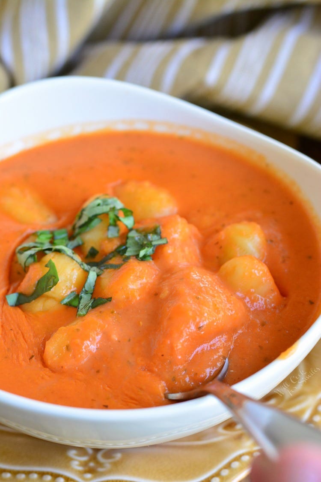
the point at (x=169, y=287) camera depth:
30 cm
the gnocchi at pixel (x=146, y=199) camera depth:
35 cm
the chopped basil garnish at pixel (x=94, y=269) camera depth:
31 cm
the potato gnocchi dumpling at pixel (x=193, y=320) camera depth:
29 cm
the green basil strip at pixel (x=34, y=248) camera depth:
32 cm
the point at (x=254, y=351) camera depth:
29 cm
